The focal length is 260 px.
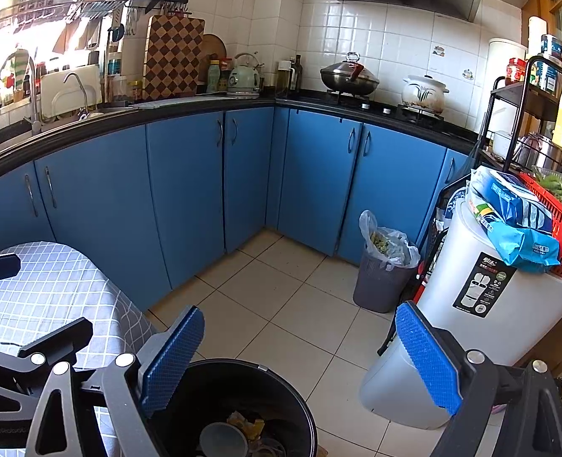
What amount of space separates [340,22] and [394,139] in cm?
102.4

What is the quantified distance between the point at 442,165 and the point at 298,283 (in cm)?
85.7

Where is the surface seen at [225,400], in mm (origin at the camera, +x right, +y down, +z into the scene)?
(-106, 311, 389)

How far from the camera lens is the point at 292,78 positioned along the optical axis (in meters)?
1.474

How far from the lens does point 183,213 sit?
0.974 meters

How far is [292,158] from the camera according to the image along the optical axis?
4.201ft

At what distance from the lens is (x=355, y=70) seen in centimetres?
96.0

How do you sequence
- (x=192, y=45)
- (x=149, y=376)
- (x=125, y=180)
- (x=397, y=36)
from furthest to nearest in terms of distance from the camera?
(x=397, y=36) > (x=192, y=45) > (x=125, y=180) > (x=149, y=376)

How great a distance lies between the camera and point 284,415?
33.1cm

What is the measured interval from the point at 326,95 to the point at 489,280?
1379 millimetres

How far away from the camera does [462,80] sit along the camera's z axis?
1045mm

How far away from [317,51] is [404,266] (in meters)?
1.462

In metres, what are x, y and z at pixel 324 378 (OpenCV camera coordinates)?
(0.148, 0.538, 0.807)

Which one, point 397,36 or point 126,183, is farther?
point 397,36

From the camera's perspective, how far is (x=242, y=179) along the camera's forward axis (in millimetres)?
1222

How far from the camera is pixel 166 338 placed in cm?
8.6

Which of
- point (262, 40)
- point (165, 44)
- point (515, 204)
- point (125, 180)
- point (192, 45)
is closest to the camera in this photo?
point (515, 204)

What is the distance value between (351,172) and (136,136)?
897 millimetres

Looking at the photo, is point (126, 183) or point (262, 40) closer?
point (126, 183)

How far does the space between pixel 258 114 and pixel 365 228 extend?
0.707 metres

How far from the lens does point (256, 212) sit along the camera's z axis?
1425 millimetres

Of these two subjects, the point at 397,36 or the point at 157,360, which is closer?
the point at 157,360

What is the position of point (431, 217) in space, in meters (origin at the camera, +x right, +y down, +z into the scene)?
(0.622, -0.048, 0.948)
